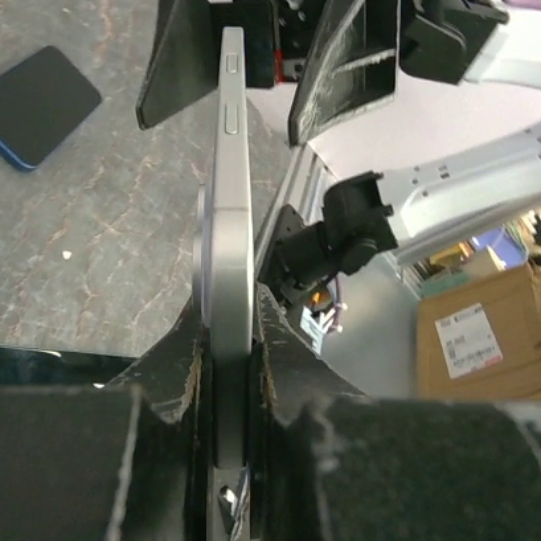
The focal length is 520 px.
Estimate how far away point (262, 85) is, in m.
0.31
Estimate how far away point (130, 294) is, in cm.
43.1
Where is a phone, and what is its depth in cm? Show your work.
Location: (27, 110)
Opposite edges: (3, 76), (65, 137)
Apparent size = √((65 - 3)² + (137 - 76)²) = 87 px
Actual size ≈ 6.8 cm
Distance = focal length × actual size / apparent size = 520 × 6.8 / 87 = 40.6 cm
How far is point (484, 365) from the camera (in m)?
0.70
